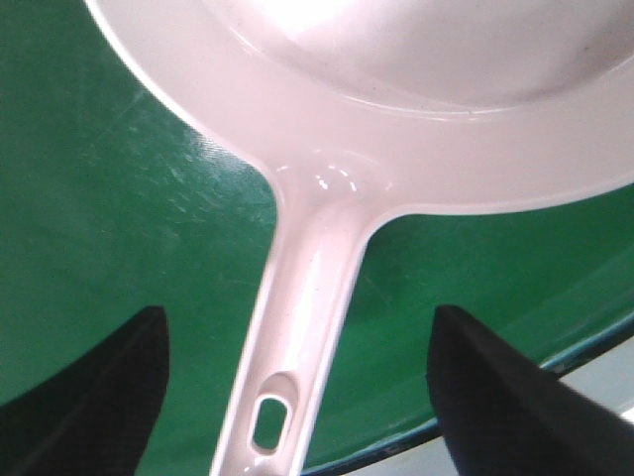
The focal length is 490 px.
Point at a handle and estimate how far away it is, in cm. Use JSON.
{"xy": [322, 233], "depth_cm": 14.7}
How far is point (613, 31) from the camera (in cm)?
17.1
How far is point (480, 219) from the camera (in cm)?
21.3
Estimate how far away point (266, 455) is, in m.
0.18
